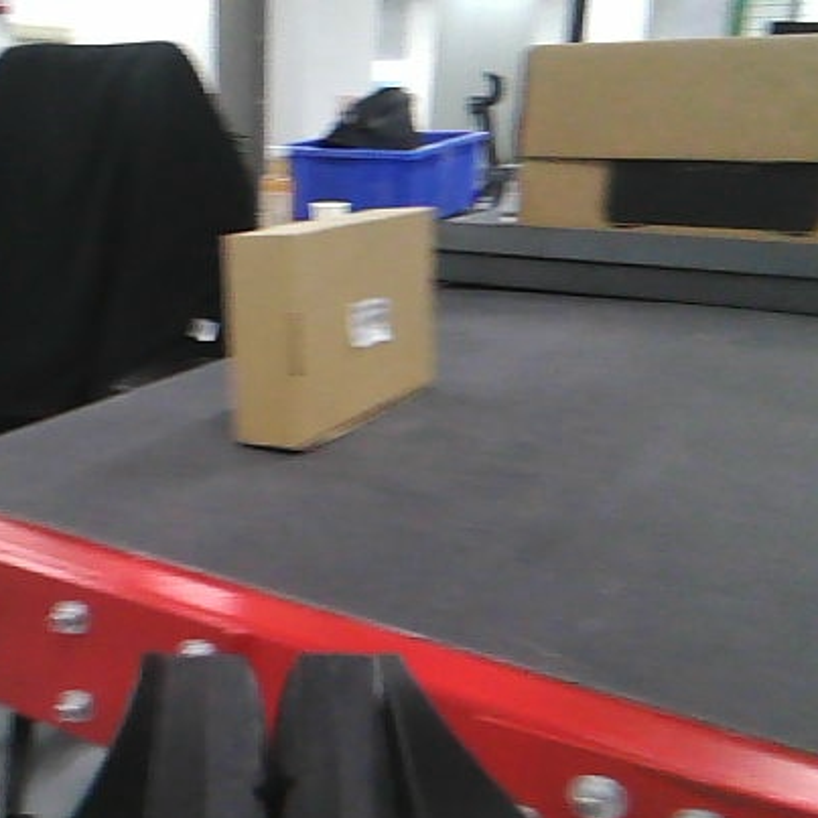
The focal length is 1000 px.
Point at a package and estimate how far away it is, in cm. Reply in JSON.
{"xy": [333, 325], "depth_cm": 71.7}
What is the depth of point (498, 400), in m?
0.831
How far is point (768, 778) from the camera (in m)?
0.365
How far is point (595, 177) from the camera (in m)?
1.367
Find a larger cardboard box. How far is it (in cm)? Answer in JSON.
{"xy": [715, 132], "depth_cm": 128.7}
